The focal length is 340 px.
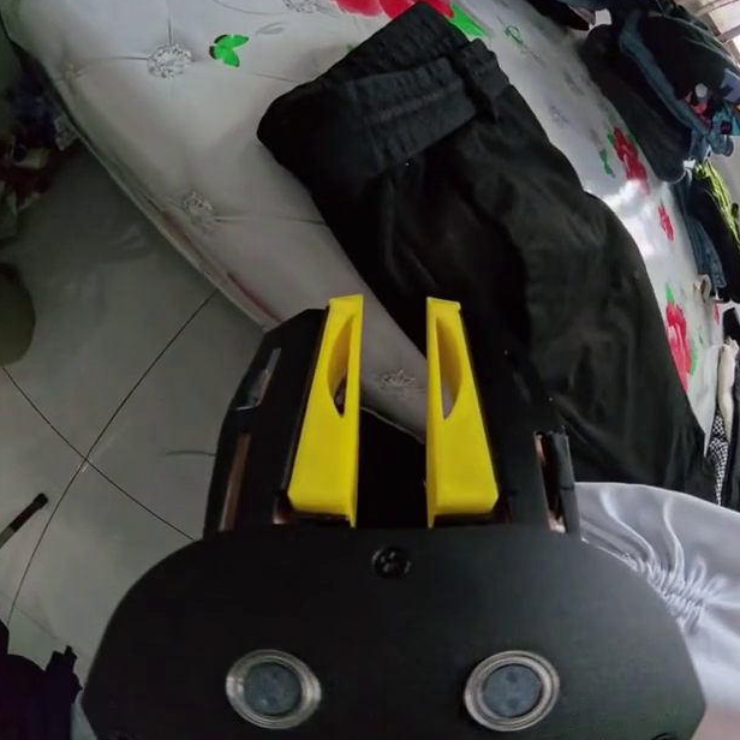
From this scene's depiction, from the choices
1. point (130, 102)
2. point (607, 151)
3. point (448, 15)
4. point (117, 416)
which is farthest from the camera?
point (117, 416)

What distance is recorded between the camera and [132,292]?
32.74 inches

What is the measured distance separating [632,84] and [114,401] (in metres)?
1.476

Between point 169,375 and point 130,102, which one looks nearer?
point 130,102

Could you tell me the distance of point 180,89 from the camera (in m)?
0.159

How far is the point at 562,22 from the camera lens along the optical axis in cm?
34.3

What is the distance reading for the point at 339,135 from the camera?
157 millimetres

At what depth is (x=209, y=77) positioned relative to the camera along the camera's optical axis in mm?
164

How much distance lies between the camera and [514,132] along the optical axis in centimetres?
22.2

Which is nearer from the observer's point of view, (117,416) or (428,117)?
(428,117)

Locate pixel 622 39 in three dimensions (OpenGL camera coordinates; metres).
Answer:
(0.447, 0.560, -0.282)

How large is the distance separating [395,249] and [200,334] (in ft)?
2.872

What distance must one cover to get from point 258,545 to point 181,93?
26.3 centimetres

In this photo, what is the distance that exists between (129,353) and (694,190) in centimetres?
157.1

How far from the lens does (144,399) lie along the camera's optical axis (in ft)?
2.809

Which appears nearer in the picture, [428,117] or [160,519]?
[428,117]

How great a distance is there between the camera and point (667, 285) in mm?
465

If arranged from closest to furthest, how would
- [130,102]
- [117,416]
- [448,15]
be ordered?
[130,102] → [448,15] → [117,416]

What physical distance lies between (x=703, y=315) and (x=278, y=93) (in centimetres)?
100.3

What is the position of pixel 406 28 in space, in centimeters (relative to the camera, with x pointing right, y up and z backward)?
(2.1, 24.2, -15.8)

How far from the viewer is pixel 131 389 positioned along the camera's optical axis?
842 mm

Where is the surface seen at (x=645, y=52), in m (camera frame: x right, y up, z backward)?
(0.486, 0.531, -0.274)

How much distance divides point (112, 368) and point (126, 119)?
878 millimetres
